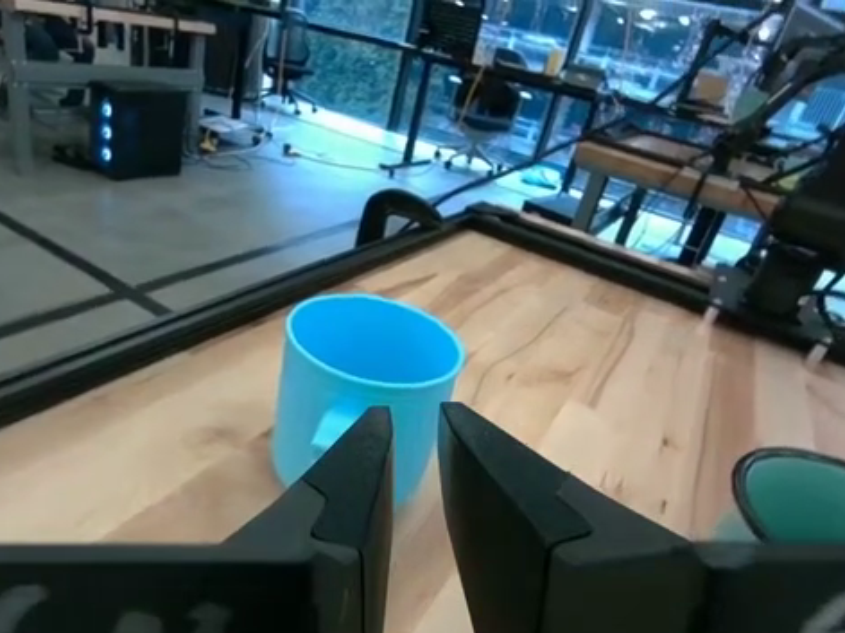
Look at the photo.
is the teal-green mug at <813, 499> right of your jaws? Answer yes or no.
Yes.

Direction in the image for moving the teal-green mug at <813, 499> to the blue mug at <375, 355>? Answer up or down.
Up.

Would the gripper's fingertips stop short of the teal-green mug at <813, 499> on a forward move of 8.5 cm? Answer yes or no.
Yes.

